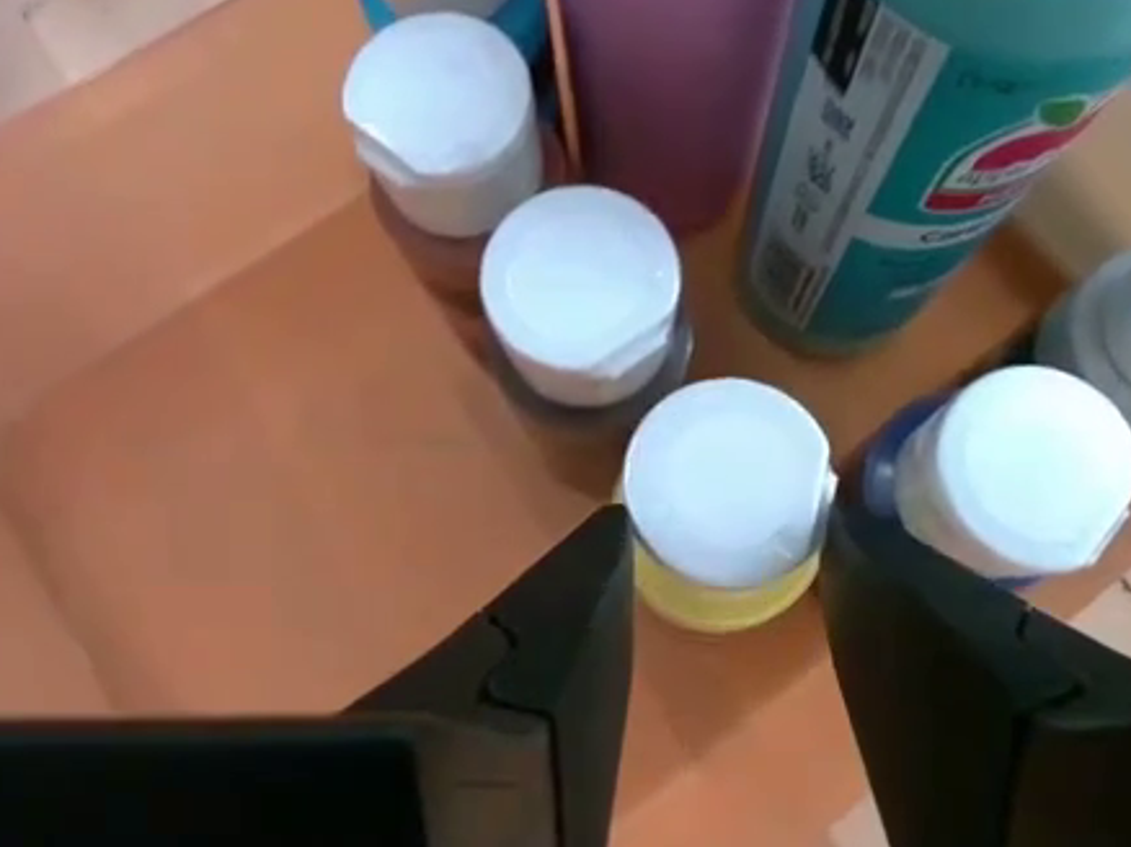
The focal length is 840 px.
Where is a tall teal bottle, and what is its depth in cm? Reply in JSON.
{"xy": [951, 104], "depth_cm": 10.6}
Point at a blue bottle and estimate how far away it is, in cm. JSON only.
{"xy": [1018, 466], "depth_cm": 10.5}
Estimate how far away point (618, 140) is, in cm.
18.4
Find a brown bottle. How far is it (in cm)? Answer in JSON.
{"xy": [579, 287], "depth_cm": 11.0}
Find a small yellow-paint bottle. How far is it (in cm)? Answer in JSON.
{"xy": [726, 484], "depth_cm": 10.1}
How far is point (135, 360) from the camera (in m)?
0.21
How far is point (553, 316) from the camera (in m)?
0.11
